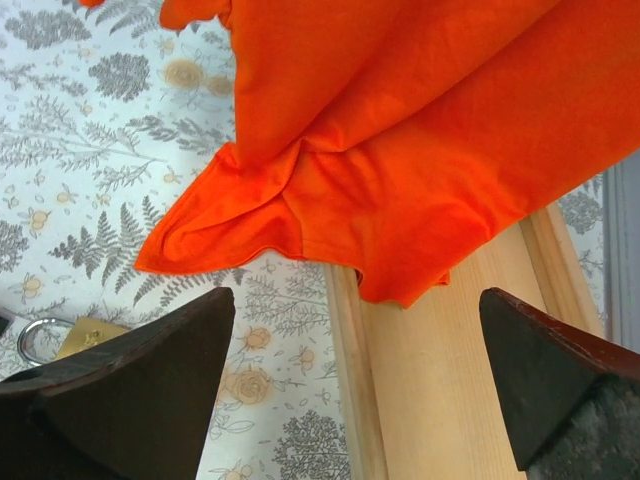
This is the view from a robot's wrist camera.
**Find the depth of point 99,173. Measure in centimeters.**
~41 centimeters

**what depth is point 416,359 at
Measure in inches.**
~15 inches

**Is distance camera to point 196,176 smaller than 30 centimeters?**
no

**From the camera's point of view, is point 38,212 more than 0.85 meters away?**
no

